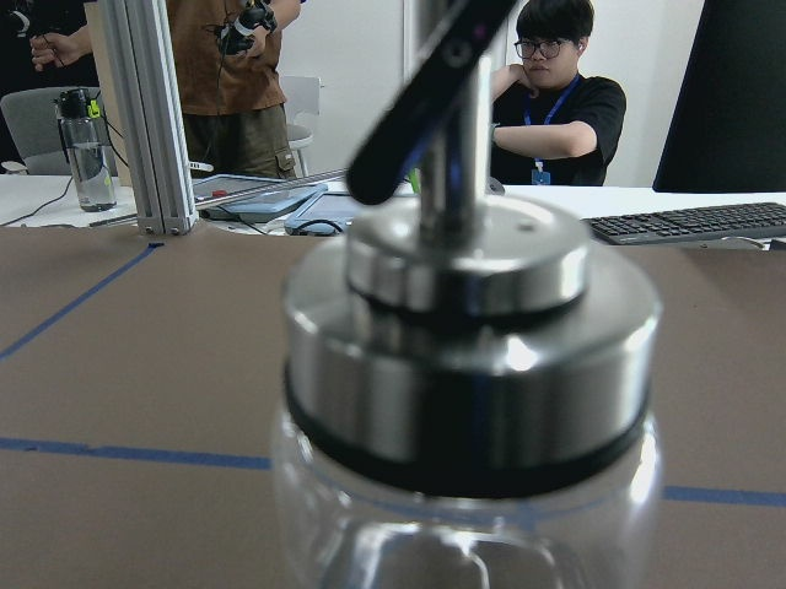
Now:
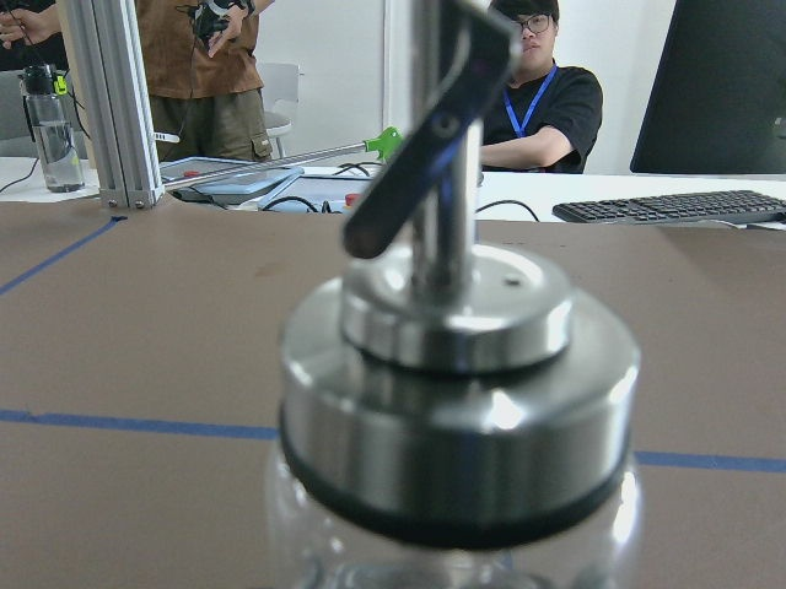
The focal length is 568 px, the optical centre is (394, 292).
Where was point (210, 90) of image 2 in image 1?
[235, 106]
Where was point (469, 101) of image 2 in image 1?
moved
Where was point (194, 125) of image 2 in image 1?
[220, 142]
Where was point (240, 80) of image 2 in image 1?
[263, 96]
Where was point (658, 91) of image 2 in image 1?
[681, 113]
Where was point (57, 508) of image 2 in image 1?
[118, 540]
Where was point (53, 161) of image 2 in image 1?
[86, 179]
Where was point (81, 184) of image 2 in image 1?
[113, 203]
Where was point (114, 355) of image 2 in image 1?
[161, 386]
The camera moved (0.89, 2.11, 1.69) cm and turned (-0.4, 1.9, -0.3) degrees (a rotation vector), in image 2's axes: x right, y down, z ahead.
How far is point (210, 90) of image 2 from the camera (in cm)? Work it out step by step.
In image 1: (235, 106)
Lens distortion: small
Without the rotation = (235, 106) rotated by (0.4, -1.9, 0.3) degrees = (215, 99)
Parallax in y = 99 - 90 = 9 px, too small to triangulate
Depth by eye ~ 162.4 cm
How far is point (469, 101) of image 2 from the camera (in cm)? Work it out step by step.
In image 1: it moved, so can't triangulate
Depth by eye ~ 13.3 cm
